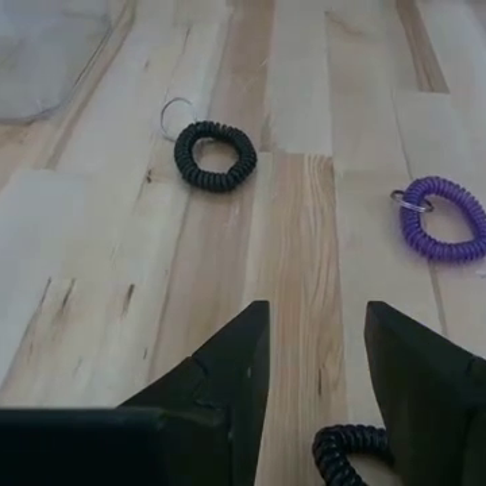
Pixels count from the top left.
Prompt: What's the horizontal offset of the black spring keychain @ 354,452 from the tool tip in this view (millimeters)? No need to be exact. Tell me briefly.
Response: I'd say 15 millimetres right.

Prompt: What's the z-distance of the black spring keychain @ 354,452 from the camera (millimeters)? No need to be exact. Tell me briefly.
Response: Approximately 152 millimetres.

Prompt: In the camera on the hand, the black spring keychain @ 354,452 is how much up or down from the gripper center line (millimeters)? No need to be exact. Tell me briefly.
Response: Around 64 millimetres down, I think.

